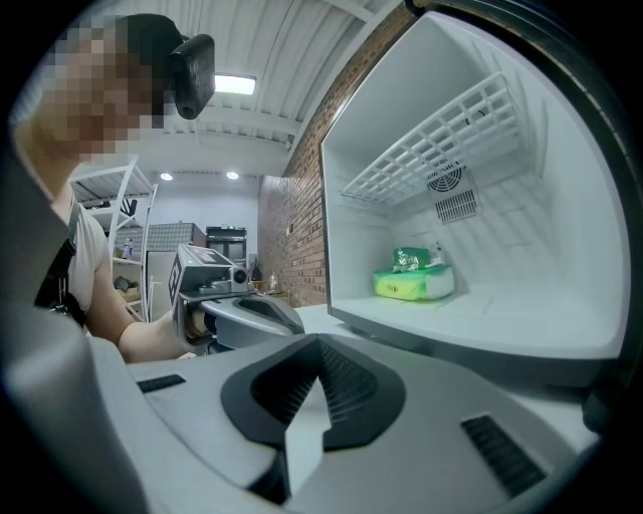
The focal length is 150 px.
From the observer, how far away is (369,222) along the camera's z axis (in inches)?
14.26

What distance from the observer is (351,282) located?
12.63 inches

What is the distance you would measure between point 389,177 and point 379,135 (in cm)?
13.1

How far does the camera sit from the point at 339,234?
329 millimetres

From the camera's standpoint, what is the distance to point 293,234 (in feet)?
6.008

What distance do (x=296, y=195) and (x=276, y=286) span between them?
111.3 cm

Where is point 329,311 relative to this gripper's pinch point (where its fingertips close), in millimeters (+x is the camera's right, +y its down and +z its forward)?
(25, 63, 197)

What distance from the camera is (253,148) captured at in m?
2.133

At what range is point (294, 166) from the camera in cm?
190.4

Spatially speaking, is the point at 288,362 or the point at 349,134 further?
the point at 349,134

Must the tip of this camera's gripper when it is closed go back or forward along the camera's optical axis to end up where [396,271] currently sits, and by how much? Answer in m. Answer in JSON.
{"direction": "forward", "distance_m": 0.160}

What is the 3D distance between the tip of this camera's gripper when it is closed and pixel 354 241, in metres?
0.262

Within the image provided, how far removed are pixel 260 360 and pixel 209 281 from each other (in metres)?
0.134

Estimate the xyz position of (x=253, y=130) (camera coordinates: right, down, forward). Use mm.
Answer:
(-1075, -2040, 1953)

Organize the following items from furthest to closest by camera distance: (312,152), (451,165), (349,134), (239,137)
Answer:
1. (239,137)
2. (312,152)
3. (349,134)
4. (451,165)

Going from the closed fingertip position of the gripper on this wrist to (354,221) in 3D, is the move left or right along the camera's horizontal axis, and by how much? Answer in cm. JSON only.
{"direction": "right", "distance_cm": 8.6}

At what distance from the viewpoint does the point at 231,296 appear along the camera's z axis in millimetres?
157

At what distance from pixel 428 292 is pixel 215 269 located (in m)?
0.303

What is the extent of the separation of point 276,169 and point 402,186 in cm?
266.1

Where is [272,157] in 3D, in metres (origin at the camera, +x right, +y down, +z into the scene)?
(-0.781, -1.632, 2.218)

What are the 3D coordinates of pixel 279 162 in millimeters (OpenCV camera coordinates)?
(-667, -1554, 2268)

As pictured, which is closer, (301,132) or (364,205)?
(364,205)

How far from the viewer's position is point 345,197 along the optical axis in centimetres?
34.9

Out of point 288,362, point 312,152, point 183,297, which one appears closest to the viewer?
point 288,362

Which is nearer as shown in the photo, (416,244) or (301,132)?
(416,244)

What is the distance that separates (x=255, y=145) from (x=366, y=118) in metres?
2.708

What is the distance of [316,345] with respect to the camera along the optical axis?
97 millimetres
